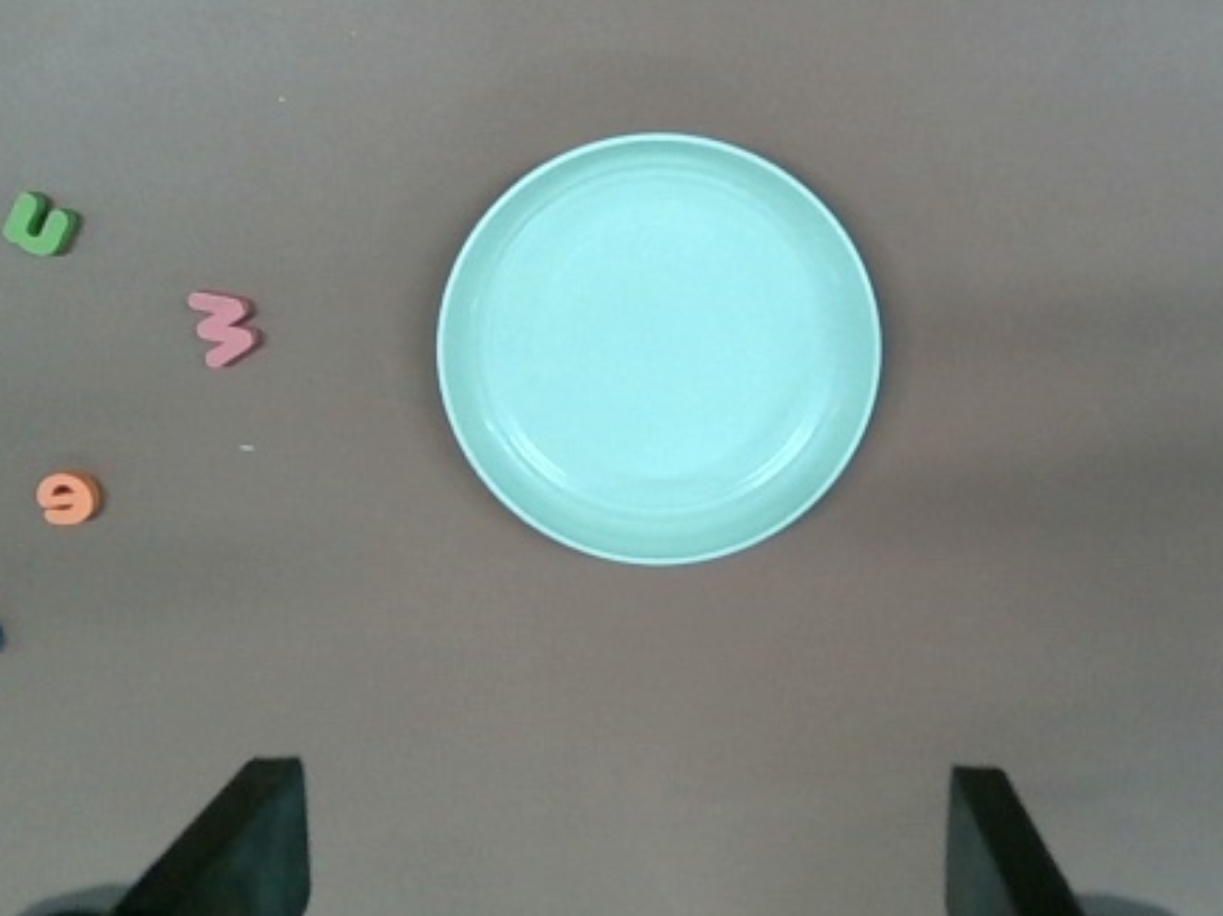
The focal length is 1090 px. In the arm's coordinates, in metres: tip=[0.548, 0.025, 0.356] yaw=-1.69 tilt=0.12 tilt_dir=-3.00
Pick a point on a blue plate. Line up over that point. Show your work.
Blue plate: pixel (660, 345)
Spot straight below the gripper: (652, 344)
Error right in the image ≈ 0.004 m
Error up in the image ≈ -0.001 m
Image right, in the arm's axes = (cos(yaw), sin(yaw)) = (cos(-1.69), sin(-1.69)) = (-0.119, -0.993)
Image up, in the arm's axes = (-sin(yaw), cos(yaw)) = (0.993, -0.119)
Move = error right · image right + error up · image up = 0.004 · (-0.119, -0.993) + (-0.001) · (0.993, -0.119) = (-0.001, -0.004) m
Goal = tip + move = (0.548, 0.025) + (-0.001, -0.004) = (0.547, 0.021) m
Length of the move = √((-0.001)² + (-0.004)²) = 0.004 m
Lined up before moving (within 0.02 m)? 0.004 < 0.02, so yes
